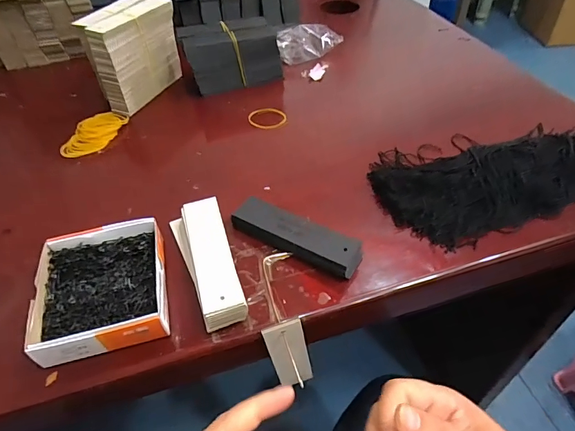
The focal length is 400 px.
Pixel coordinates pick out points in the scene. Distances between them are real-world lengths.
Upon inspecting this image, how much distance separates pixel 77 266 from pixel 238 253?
0.14 m

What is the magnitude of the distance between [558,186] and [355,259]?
23.0 centimetres

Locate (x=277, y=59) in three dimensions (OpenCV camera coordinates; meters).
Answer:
(-0.015, -0.227, 0.584)

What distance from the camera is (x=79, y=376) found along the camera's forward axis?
0.31 metres

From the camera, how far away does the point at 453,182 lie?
1.341ft

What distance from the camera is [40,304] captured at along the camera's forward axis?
1.070ft

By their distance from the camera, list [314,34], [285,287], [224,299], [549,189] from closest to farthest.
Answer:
[224,299]
[285,287]
[549,189]
[314,34]

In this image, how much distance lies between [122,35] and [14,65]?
0.29 m

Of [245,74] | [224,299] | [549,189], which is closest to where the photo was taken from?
[224,299]

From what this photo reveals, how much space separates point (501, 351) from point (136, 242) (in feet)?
2.53

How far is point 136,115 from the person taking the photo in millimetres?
588

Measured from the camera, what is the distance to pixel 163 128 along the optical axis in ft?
2.00

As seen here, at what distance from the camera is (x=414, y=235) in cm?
39.3

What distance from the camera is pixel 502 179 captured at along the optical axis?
406 millimetres

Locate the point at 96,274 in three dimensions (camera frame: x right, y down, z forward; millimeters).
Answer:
(-167, 52, 353)

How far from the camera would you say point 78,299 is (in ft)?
1.11

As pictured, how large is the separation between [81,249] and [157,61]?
329mm

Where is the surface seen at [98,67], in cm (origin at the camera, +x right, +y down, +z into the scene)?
(-24.4, -19.1, 51.9)

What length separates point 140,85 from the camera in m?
0.56

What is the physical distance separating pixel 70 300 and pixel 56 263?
43 mm

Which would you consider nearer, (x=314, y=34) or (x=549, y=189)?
(x=549, y=189)

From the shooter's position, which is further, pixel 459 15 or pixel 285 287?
pixel 459 15
